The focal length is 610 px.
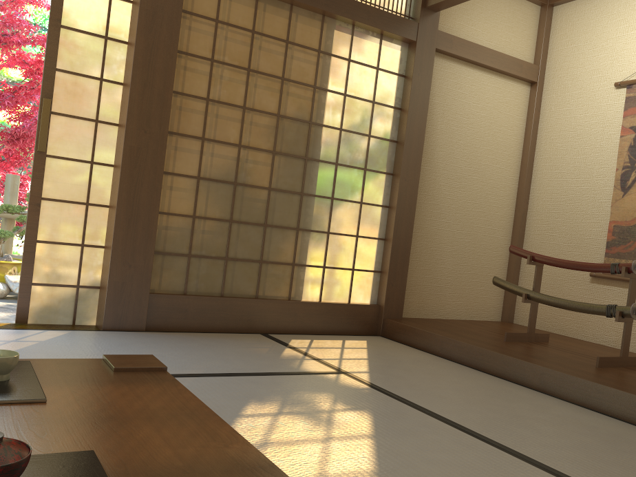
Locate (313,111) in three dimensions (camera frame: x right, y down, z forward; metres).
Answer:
(-0.03, -0.89, 4.28)

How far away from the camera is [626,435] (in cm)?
269

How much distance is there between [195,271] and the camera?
12.8 ft

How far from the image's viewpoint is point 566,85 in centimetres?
513

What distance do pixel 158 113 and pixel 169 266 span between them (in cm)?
94

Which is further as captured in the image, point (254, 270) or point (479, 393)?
point (254, 270)

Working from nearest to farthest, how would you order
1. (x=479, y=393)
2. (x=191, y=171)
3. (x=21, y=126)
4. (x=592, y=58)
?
(x=479, y=393) < (x=191, y=171) < (x=592, y=58) < (x=21, y=126)

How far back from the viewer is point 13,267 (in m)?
5.12

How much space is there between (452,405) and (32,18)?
8.78 m

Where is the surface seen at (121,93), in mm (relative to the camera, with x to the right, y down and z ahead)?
(-1197, -884, 3700)

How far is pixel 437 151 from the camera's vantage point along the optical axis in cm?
486

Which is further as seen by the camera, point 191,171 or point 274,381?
point 191,171

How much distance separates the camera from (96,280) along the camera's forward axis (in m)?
3.70

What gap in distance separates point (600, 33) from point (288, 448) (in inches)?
173

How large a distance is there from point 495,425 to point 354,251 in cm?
213

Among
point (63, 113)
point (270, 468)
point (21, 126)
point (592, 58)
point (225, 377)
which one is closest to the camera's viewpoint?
point (270, 468)

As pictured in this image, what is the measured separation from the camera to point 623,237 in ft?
14.9

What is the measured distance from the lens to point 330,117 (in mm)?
4352

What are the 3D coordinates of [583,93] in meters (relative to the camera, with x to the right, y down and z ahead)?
(2.15, -1.17, 4.99)

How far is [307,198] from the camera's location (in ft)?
14.1

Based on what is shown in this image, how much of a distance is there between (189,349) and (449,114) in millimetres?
2849

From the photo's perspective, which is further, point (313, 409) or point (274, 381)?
point (274, 381)

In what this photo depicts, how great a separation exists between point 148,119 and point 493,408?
8.10ft
